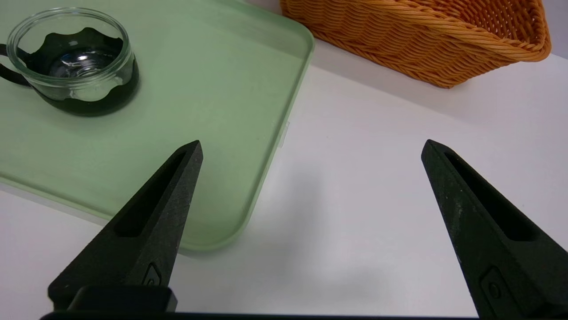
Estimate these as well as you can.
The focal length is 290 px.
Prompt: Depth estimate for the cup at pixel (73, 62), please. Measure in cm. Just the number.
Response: 23.9

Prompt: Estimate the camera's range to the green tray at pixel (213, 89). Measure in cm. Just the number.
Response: 27.5

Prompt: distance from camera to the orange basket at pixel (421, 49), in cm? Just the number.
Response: 29.5

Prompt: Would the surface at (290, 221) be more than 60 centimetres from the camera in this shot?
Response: no

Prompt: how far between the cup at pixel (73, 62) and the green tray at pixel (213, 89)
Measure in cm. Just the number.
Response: 11.5

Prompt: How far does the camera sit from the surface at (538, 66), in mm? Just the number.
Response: 403

